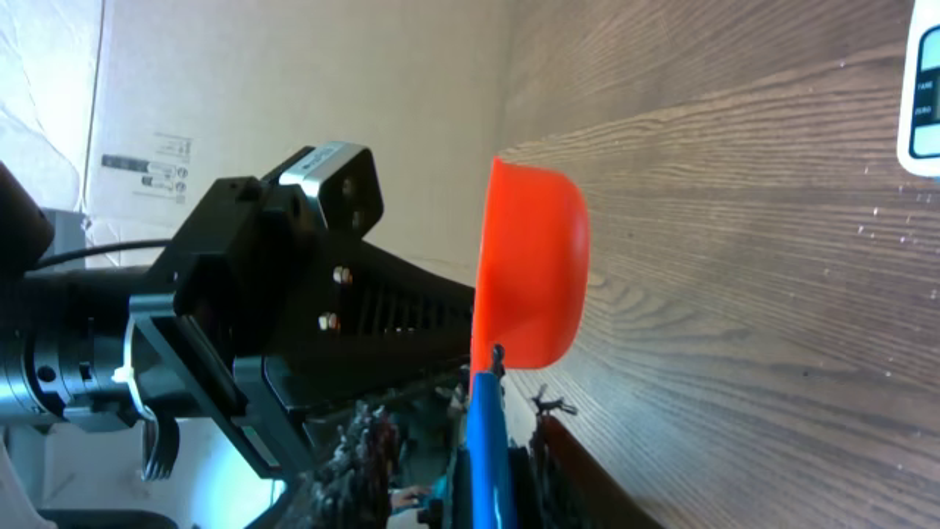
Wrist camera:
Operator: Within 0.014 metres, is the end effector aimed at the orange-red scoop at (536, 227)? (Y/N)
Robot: N.
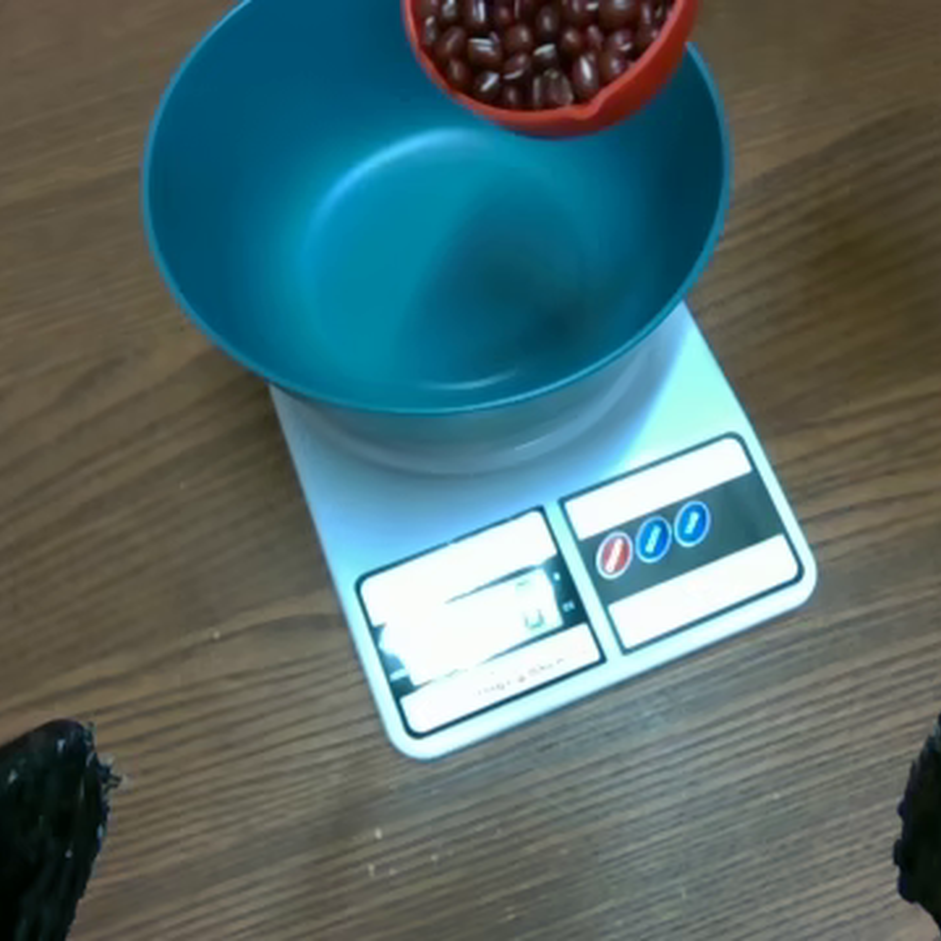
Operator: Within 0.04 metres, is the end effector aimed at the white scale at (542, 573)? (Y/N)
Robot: N.
